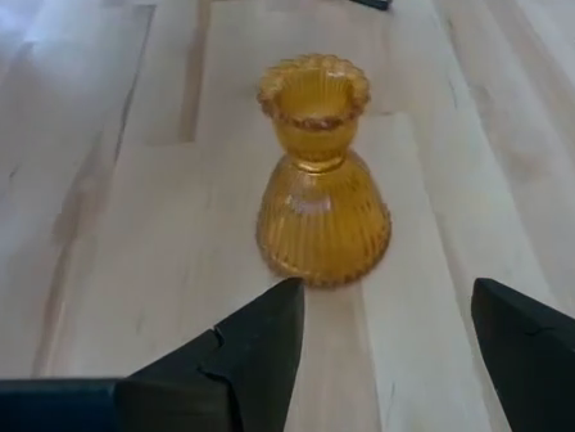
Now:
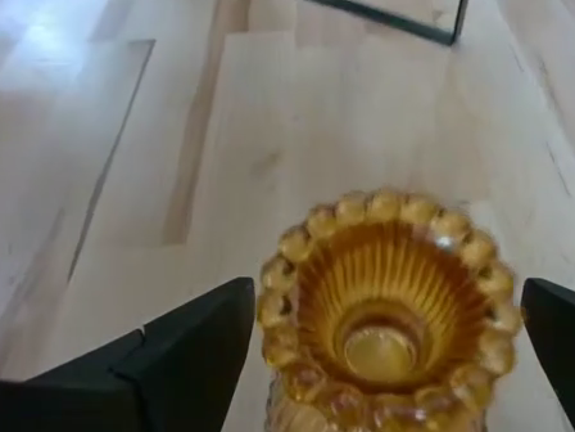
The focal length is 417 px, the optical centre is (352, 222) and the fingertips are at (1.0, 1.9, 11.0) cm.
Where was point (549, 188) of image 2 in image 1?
[446, 104]
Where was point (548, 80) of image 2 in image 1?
[453, 32]
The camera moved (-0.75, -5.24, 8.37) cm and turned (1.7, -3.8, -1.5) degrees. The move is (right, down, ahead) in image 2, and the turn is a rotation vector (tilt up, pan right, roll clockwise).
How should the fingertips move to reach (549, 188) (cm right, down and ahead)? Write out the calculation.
Match in image 1: (446, 104)
Lens distortion: small
Without the rotation = (446, 104) rotated by (-1.7, 3.8, 1.5) degrees = (478, 118)
Parallax in x = 478 − 549 = -71 px
Pixels from centre = 478 − 352 = 126 px
Depth = (focal length × move right − pixels from centre × move ahead) / parallax = (417 × (-0.75) − 126 × 8.37) / (-71) = (-312.75 − 1054.62) / (-71) = -1367.37 / (-71) = 19.3 cm
Right of the camera = (x − centre x) × depth / focal length = (549 − 352) × 19.3 / 417 = 9.1 cm
Down from the camera = (y − centre y) × depth / focal length = (188 − 222) × 19.3 / 417 = -1.6 cm
Offset = (right, down, depth) − fingertips = (9.1, -1.6, 19.3) − (1.0, 1.9, 11.0) = (8.1, -3.5, 8.3) cm
Between the fingers? no
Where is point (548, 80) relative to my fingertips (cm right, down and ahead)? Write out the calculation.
Match in image 1: (453, 32)
Lens distortion: small
Without the rotation = (453, 32) rotated by (-1.7, 3.8, 1.5) degrees = (486, 46)
Parallax in x = 486 − 548 = -62 px
Pixels from centre = 486 − 352 = 134 px
Depth = (focal length × move right − pixels from centre × move ahead) / parallax = (417 × (-0.75) − 134 × 8.37) / (-62) = (-312.75 − 1121.58) / (-62) = -1434.33 / (-62) = 23.1 cm
Right of the camera ≈ 11.0 cm
Down from the camera ≈ -8.0 cm
Offset = (right, down, depth) − fingertips = (11.0, -8.0, 23.1) − (1.0, 1.9, 11.0) = (10.0, -9.9, 12.1) cm
Between the fingers? no
